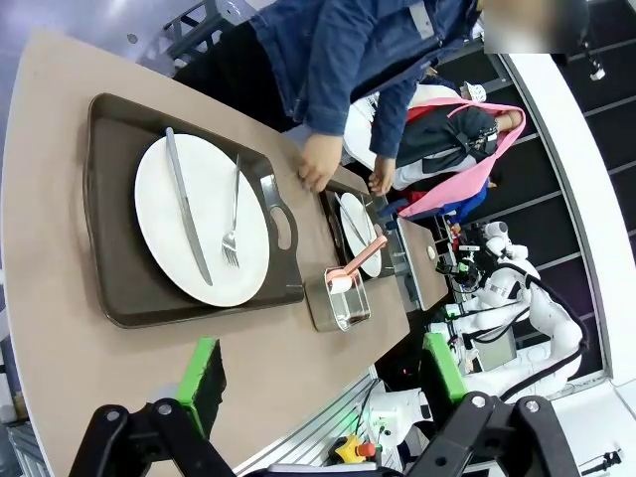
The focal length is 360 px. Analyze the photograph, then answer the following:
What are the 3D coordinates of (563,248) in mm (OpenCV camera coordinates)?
(3027, 62, 3713)

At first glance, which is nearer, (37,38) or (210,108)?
(37,38)

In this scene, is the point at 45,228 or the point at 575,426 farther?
the point at 575,426

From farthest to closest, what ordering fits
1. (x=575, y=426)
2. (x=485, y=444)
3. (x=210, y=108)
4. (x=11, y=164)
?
(x=575, y=426) > (x=210, y=108) > (x=11, y=164) > (x=485, y=444)

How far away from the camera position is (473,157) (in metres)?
1.916

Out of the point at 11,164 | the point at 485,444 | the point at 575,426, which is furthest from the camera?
the point at 575,426

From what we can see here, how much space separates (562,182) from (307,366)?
14.158ft

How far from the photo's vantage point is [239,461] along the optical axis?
40.6cm

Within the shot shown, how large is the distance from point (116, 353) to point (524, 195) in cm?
464.4

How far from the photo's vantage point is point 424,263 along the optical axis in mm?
2435

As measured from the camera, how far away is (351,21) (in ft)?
2.055

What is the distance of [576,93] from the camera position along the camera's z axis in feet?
10.913

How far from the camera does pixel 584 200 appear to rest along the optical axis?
11.085 ft

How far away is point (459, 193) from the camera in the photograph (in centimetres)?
201.5

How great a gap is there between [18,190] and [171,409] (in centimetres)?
32.3

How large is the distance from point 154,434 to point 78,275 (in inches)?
11.73

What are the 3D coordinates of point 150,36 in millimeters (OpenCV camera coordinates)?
(-950, -1184, 1668)

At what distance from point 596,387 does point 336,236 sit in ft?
15.095

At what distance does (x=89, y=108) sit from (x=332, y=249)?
62.9cm

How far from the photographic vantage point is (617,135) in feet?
10.151

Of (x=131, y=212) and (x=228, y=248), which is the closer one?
(x=131, y=212)

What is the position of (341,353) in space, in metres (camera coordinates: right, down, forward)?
(0.051, 0.232, 0.742)

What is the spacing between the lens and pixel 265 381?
0.510 m
